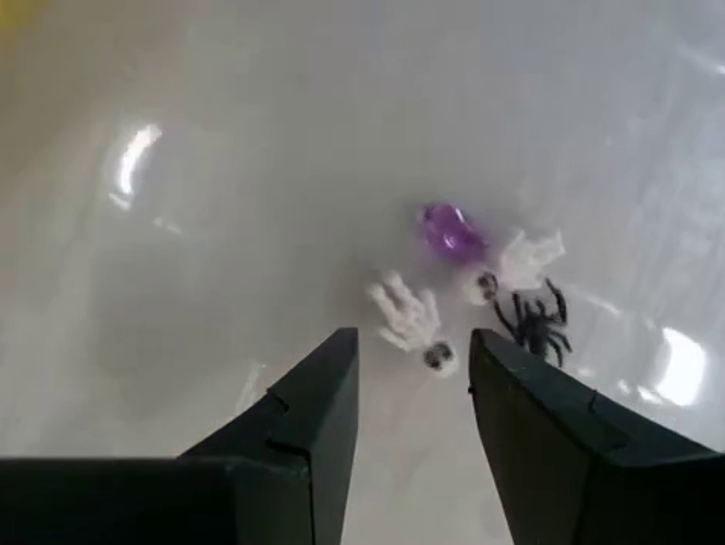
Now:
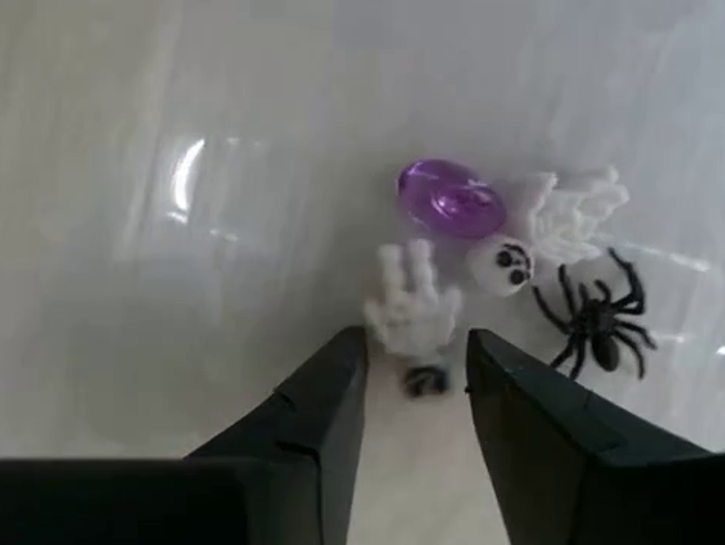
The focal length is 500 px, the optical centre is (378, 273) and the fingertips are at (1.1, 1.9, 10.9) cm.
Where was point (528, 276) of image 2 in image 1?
[494, 294]
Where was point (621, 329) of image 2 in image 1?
[550, 335]
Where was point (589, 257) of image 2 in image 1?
[534, 287]
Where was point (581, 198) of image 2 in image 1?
[536, 248]
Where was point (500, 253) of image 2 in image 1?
[481, 278]
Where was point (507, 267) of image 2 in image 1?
[483, 287]
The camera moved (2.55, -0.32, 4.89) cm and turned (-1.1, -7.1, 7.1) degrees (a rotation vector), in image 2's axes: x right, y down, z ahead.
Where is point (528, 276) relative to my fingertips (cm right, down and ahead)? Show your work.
Same point in image 1: (494, 294)
Lens distortion: small
Corrected for the turn = (494, 294) rotated by (1.1, 7.1, -7.1) degrees = (563, 266)
Shift in x = 563 - 528 = 35 px
Pixels from centre = 563 - 378 = 185 px
Depth = (focal length * move right - pixels from centre * move ahead) / shift = (500 * 2.55 - 185 * 4.89) / 35 = (1275 - 904.65) / 35 = 370.35 / 35 = 10.6 cm
Right of the camera = (x - centre x) * depth / focal length = (528 - 378) * 10.6 / 500 = 3.2 cm
Down from the camera = (y - centre y) * depth / focal length = (276 - 273) * 10.6 / 500 = 0.1 cm
Offset = (right, down, depth) - fingertips = (3.2, 0.1, 10.6) - (1.1, 1.9, 10.9) = (2.1, -1.8, -0.3) cm
Between the fingers? maybe
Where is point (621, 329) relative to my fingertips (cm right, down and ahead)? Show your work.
Same point in image 1: (550, 335)
Lens distortion: small
Corrected for the turn = (550, 335) rotated by (1.1, 7.1, -7.1) degrees = (628, 302)
Shift in y = 302 - 329 = -27 px
Pixels from centre = 302 - 273 = 29 px
Depth = (focal length * move down - pixels from centre * move ahead) / shift = (500 * (-0.32) - 29 * 4.89) / (-27) = (-160 - 141.81) / (-27) = -301.81 / (-27) = 11.2 cm
Right of the camera = (x - centre x) * depth / focal length = (621 - 378) * 11.2 / 500 = 5.4 cm
Down from the camera = (y - centre y) * depth / focal length = (329 - 273) * 11.2 / 500 = 1.3 cm
Offset = (right, down, depth) - fingertips = (5.4, 1.3, 11.2) - (1.1, 1.9, 10.9) = (4.3, -0.6, 0.3) cm
Between the fingers? maybe
